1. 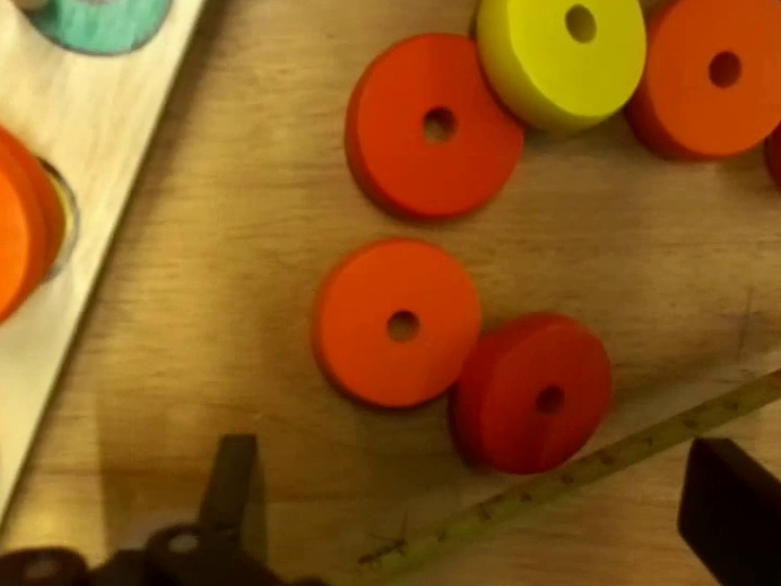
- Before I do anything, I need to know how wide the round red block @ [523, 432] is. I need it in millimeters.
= 33
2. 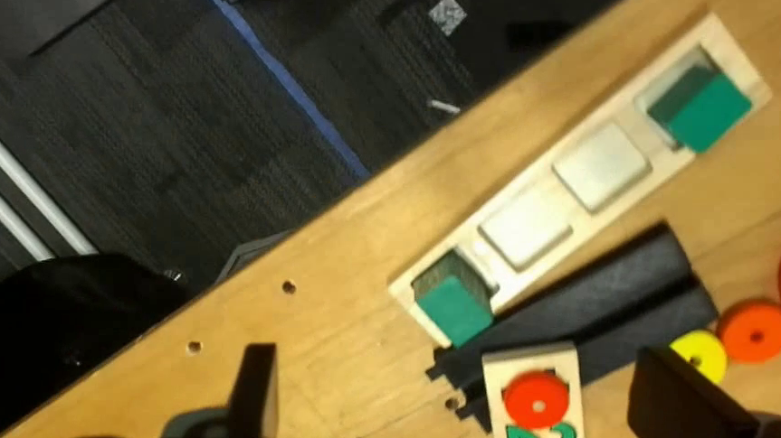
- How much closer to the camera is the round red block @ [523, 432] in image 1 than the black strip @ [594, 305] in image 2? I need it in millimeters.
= 212
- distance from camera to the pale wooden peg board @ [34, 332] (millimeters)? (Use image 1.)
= 147
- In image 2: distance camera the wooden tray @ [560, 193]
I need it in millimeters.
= 364
